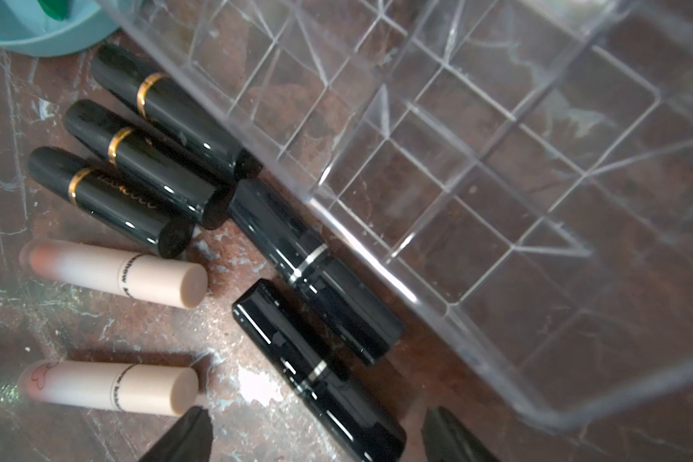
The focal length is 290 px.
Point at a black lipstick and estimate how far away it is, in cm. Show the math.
Location: (358, 421)
Edge pixels: (300, 396), (338, 362)
Apparent size = √((338 − 300)² + (396 − 362)²) = 51 px
Real size ≈ 1.7 cm
Distance = focal length × real size / apparent size = 290 × 1.7 / 51 = 9.7 cm
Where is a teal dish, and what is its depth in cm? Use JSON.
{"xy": [6, 22], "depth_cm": 14.8}
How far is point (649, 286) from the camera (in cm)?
9.1
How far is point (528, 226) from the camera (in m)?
0.098
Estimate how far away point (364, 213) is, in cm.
11.1
